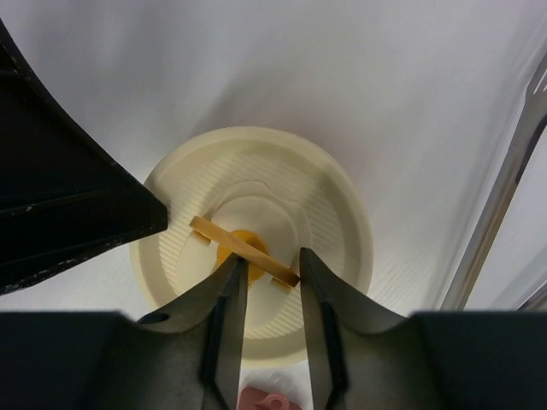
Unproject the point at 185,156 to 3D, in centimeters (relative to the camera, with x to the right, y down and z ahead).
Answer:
(-4.1, -2.3, 15.1)

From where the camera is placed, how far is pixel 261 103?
203 millimetres

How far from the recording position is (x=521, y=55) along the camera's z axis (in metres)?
0.19

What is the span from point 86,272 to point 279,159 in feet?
0.58

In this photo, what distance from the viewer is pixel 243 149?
0.15 metres

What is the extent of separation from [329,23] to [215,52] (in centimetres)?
6.8

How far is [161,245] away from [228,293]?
8.5cm

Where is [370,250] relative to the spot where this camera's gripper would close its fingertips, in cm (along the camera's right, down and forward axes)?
(4.4, 0.0, 0.2)

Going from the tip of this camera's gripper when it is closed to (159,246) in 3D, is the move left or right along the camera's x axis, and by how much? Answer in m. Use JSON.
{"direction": "left", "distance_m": 0.056}

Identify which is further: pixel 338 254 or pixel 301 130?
pixel 301 130

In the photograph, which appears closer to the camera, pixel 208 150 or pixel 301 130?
pixel 208 150

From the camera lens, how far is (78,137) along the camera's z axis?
0.374ft

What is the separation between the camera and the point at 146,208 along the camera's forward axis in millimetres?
147

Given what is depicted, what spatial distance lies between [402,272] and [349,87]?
12.5 centimetres

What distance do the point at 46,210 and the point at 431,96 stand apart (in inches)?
7.92

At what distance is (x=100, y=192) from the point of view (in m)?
0.13

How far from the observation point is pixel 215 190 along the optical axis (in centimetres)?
15.5

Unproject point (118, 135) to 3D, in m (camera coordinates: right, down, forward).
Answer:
(-0.101, -0.047, 0.212)

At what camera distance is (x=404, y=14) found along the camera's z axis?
7.40 inches

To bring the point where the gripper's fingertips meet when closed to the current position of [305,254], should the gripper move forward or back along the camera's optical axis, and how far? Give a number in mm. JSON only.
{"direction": "back", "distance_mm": 18}

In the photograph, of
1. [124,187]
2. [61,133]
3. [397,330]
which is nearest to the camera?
[397,330]

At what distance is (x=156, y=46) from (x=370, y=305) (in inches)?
7.61

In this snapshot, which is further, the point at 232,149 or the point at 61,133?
the point at 232,149

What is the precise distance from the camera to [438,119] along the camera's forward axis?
20.0 cm

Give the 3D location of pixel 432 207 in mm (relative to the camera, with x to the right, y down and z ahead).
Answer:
(99, 0, 212)

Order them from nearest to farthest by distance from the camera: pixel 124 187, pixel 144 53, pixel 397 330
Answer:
pixel 397 330 → pixel 124 187 → pixel 144 53

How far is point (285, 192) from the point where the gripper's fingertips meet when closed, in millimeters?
27
